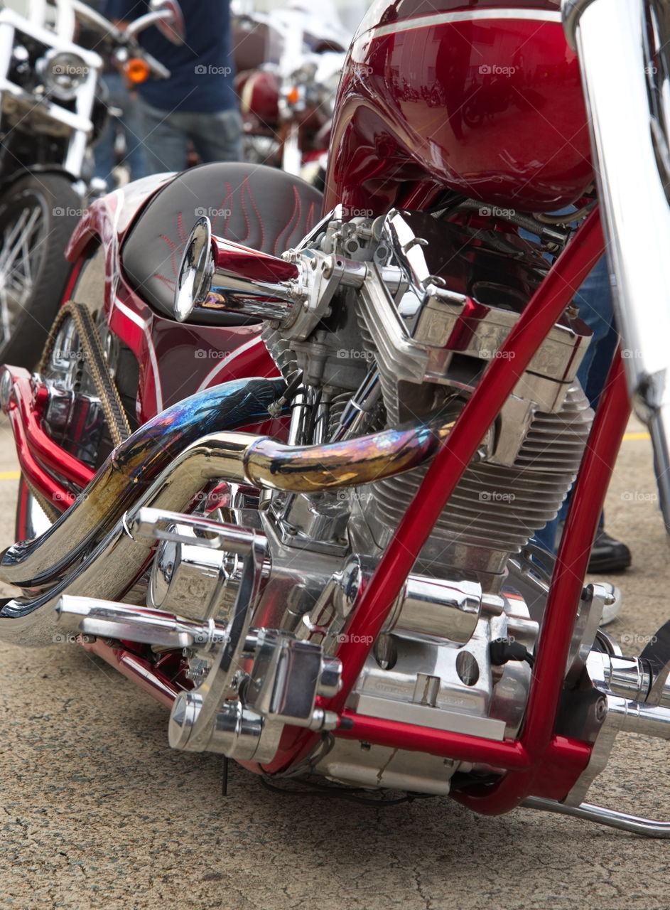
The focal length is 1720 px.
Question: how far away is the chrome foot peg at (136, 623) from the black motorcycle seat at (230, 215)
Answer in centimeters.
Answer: Around 70.2 cm, point to point.

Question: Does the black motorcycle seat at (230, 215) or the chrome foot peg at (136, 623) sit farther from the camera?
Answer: The black motorcycle seat, it's more distant.

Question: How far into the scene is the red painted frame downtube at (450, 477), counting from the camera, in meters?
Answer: 1.421 m.

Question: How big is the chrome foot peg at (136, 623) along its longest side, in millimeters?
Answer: Approximately 148 mm.

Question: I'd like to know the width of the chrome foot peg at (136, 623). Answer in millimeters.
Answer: Best guess: 29 mm.

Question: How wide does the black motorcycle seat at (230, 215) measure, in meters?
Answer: Roughly 0.245 m.

